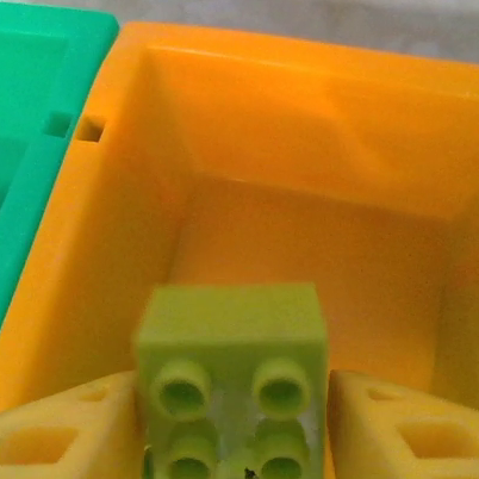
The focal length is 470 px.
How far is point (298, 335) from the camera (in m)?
0.077
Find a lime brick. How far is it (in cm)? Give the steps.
Pixel: (229, 369)
Edge pixels: (138, 390), (327, 390)
Span in the image = 327 - 138 = 189 px
Physical span ≈ 3.2 cm
Distance = focal length × physical span / span in the image = 470 × 3.2 / 189 = 8.0 cm
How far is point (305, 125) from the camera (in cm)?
13.3
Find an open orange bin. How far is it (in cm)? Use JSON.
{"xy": [354, 151], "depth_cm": 14.0}
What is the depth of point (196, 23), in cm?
21.7
